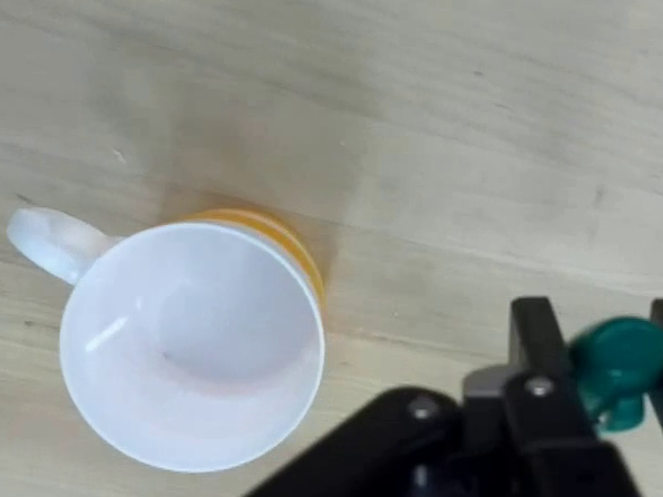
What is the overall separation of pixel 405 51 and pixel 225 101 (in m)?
0.069

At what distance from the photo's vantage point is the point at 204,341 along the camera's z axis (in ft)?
1.009

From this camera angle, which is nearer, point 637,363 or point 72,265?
point 637,363

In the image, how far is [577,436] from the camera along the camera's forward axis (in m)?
0.110

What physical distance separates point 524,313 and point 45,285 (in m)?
0.220

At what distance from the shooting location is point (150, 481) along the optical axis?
33.3 centimetres

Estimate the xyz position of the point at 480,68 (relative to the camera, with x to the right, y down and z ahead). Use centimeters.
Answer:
(5.7, -6.8, 30.6)

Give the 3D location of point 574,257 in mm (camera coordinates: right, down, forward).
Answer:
(96, 4, 315)

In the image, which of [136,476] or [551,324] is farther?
[136,476]

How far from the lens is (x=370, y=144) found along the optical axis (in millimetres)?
312

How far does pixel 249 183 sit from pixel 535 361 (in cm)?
19.5

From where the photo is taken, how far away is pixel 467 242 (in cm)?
31.6

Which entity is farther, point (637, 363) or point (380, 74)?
point (380, 74)

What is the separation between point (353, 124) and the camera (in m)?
0.311

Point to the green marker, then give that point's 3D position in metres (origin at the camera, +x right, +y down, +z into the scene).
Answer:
(624, 352), at (0.053, 0.019, 0.142)

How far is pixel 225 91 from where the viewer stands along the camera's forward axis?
311 mm

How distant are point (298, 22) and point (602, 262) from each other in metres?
0.148

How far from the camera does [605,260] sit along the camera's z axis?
315 millimetres
